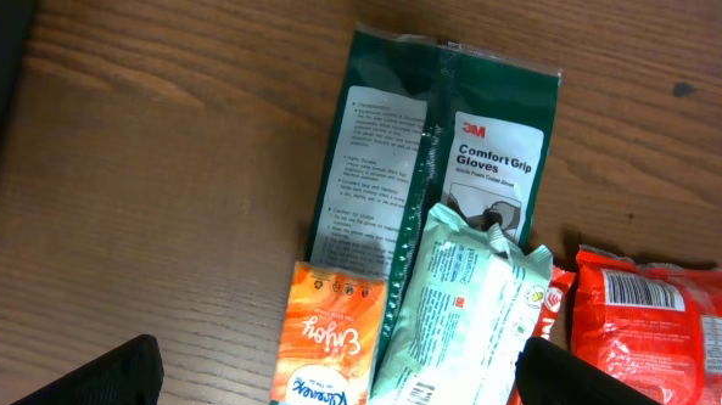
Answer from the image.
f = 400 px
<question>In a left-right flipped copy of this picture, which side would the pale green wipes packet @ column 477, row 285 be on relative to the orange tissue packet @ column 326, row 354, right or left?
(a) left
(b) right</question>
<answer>a</answer>
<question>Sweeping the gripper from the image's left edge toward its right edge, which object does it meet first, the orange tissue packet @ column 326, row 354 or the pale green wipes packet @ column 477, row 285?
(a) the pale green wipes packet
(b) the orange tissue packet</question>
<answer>b</answer>
